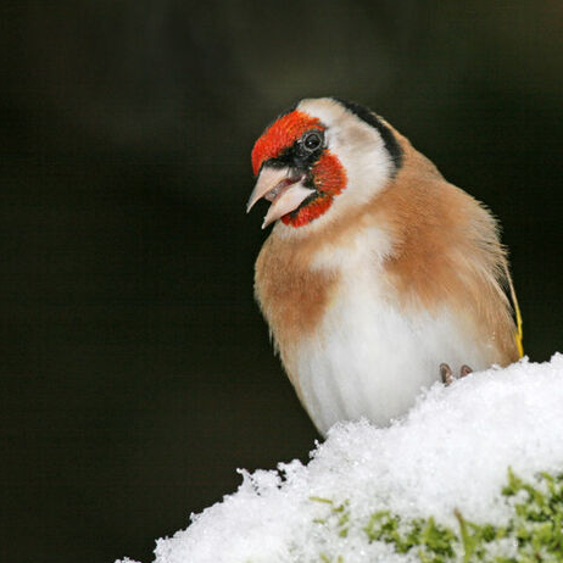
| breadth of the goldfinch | 6.2 centimetres |
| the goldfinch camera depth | 38.3 centimetres |
